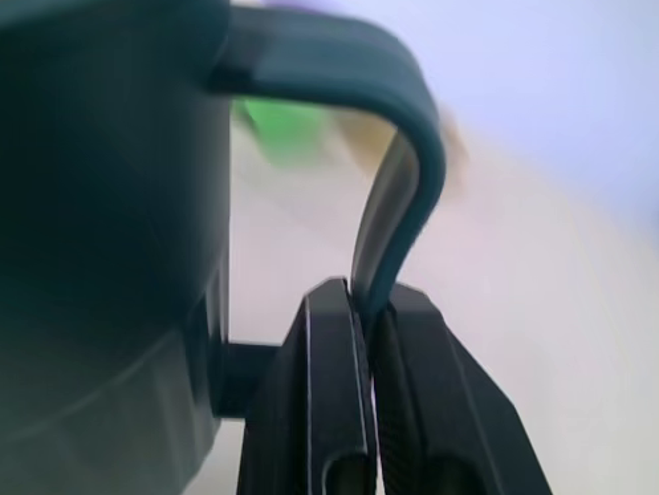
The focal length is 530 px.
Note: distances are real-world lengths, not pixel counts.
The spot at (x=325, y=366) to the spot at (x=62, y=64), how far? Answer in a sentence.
The distance is about 2in.
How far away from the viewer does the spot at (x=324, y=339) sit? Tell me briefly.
Approximately 3in.
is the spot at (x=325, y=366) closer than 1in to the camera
No
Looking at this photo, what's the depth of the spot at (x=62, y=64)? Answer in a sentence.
The spot at (x=62, y=64) sits about 2in away.
